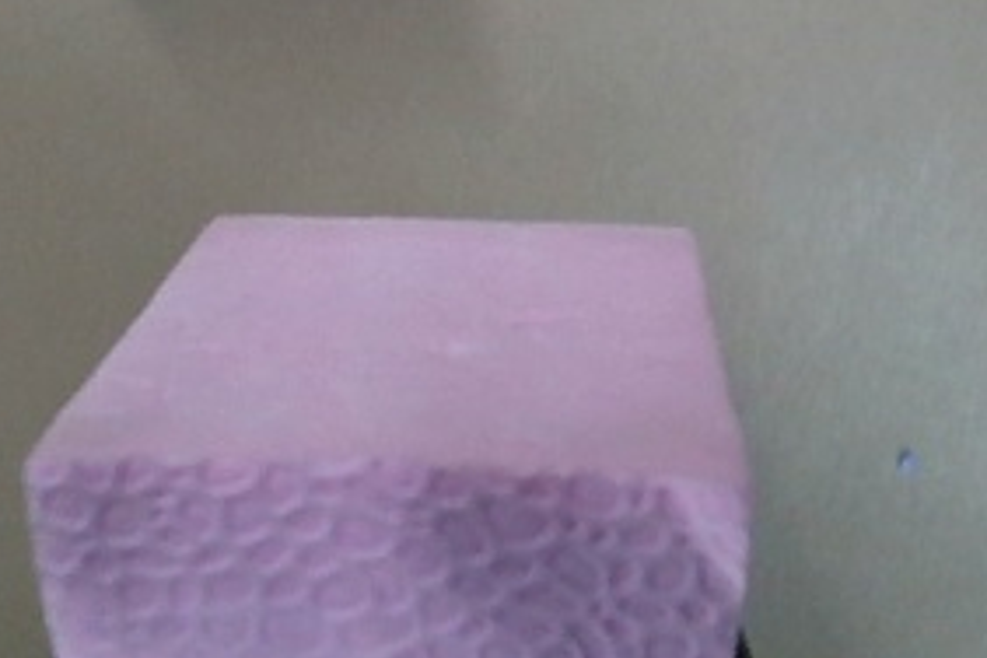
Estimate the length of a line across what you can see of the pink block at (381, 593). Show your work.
Physical size: about 5.7 cm
Opposite edges: (43, 593), (740, 593)
Apparent size = 740 - 43 = 697 px
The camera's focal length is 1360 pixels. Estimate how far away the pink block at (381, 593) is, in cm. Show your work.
Distance = focal length * physical size / apparent size = 1360 * 5.7 / 697 = 11.1 cm
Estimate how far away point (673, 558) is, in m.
0.105
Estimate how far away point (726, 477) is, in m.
0.104
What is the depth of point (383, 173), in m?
0.292
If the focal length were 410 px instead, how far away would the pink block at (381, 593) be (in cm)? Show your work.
Distance = focal length * physical size / apparent size = 410 * 5.7 / 697 = 3.4 cm
